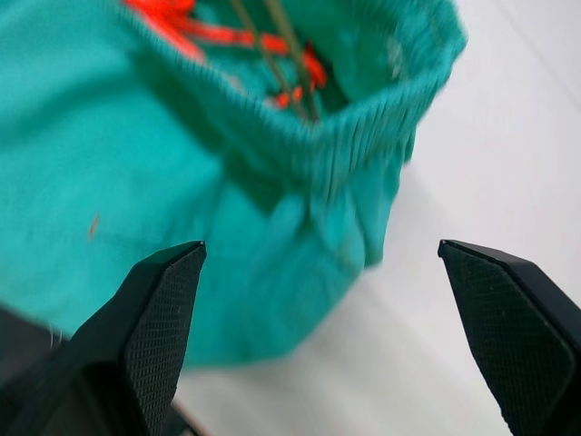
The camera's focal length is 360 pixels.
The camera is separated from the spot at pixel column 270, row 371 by 0.18 m.
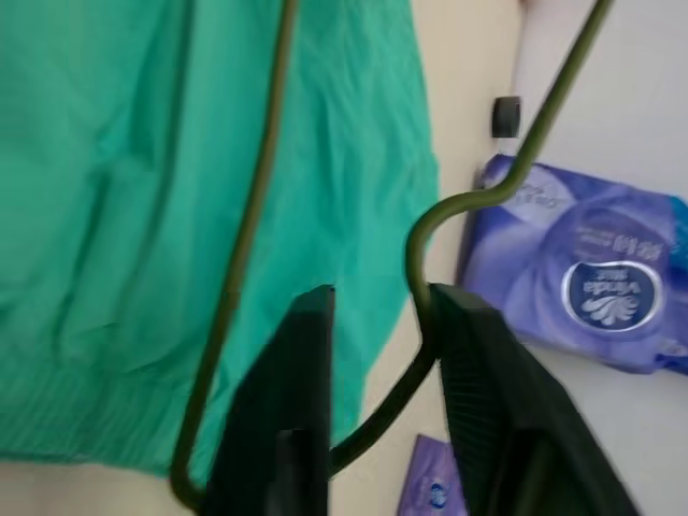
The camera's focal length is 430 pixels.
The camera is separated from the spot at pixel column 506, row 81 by 0.74 m.
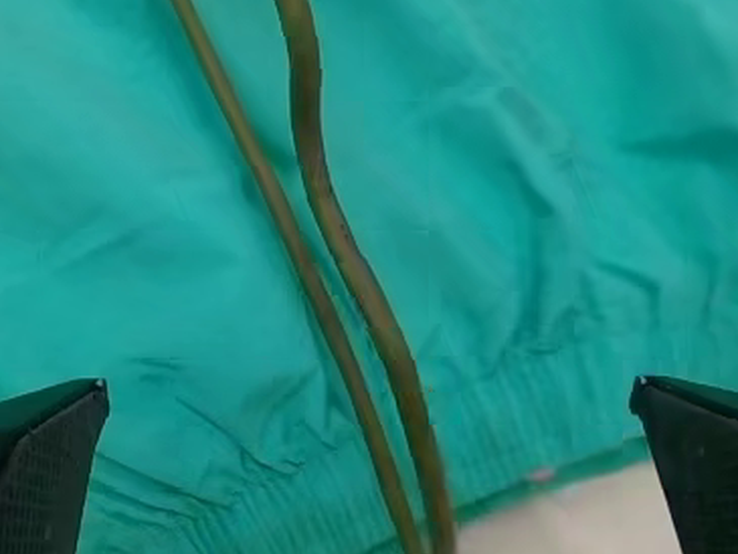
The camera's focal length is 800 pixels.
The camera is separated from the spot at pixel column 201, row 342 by 0.17 m.
